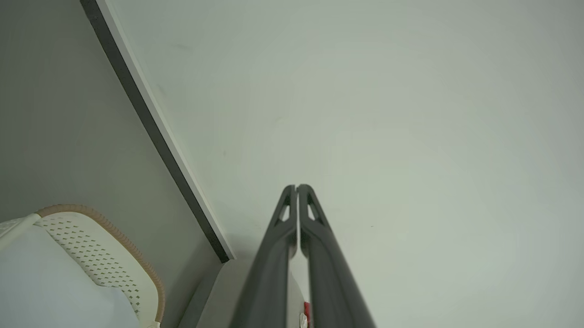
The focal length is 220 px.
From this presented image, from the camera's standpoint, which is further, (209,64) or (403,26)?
(209,64)

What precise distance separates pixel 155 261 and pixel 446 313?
1.187 metres

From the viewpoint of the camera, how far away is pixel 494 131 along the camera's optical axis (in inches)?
20.93

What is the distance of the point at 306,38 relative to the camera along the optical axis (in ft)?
1.545

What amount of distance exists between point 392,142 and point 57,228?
699 millimetres

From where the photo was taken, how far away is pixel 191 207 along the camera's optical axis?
2.497ft

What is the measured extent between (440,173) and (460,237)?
28.1 cm

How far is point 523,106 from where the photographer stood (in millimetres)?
493

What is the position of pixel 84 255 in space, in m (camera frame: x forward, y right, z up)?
(0.384, -0.372, -0.147)

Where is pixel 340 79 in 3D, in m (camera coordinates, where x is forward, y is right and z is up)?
(0.507, 0.111, 0.215)

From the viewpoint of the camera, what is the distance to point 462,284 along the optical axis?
84.6 centimetres

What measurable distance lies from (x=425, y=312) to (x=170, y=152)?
122.3 cm

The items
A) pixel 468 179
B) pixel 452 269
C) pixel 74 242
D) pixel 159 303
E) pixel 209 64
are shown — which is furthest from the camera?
pixel 452 269

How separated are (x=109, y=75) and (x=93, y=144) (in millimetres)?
183

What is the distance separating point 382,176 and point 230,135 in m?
0.438

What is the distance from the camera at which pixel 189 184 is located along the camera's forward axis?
70.1cm

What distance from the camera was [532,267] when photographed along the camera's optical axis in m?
0.765

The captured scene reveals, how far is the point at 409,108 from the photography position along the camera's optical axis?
1.724 feet

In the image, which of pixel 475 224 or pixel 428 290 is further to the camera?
pixel 428 290

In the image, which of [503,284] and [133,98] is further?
[503,284]

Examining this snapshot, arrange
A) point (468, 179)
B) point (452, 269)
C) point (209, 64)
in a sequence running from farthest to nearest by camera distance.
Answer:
point (452, 269) > point (468, 179) > point (209, 64)

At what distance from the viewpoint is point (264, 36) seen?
1.561 ft

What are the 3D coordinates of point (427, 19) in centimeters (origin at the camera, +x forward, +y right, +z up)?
(43.1, 27.0, 30.8)
